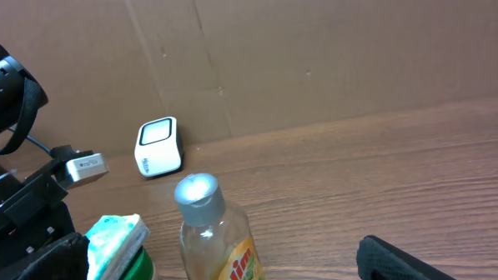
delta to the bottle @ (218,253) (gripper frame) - left by 0.3 in, down by 2.8 in, forward by 2.7 in
